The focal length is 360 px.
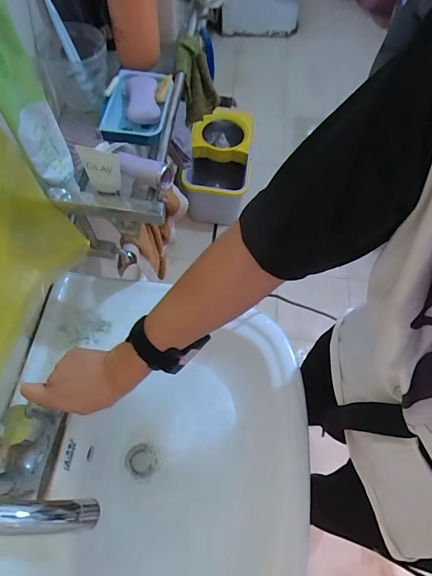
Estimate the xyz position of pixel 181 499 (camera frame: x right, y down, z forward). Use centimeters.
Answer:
(-5.6, 34.0, 57.4)

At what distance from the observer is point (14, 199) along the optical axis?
383 mm

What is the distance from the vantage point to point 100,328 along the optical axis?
57.2 cm

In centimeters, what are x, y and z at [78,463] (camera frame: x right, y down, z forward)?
(-21.4, 27.5, 55.8)

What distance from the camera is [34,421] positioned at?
440 millimetres

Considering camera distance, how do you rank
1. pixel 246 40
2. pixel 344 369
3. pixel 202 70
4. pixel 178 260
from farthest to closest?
pixel 246 40
pixel 178 260
pixel 202 70
pixel 344 369

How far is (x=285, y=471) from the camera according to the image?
0.59 m

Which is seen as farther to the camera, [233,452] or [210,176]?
[210,176]

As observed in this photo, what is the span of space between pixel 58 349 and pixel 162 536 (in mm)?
325

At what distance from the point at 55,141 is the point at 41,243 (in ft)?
0.40

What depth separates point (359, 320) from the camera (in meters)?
0.46

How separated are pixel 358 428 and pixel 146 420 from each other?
14.17 inches

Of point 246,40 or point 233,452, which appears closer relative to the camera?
point 233,452

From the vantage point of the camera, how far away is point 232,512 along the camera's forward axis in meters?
0.57

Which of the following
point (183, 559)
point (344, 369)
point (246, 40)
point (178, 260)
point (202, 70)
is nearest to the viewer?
point (344, 369)

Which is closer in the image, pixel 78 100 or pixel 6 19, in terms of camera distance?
pixel 6 19

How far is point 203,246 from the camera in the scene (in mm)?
1626

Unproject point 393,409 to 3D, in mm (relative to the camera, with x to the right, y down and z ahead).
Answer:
(176, 121, 354)

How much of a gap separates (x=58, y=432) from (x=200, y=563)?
0.28m

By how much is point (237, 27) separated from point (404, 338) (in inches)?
101.36

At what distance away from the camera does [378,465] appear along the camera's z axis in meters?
0.39

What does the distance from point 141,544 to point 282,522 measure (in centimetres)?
21.6

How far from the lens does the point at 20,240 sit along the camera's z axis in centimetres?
41.9
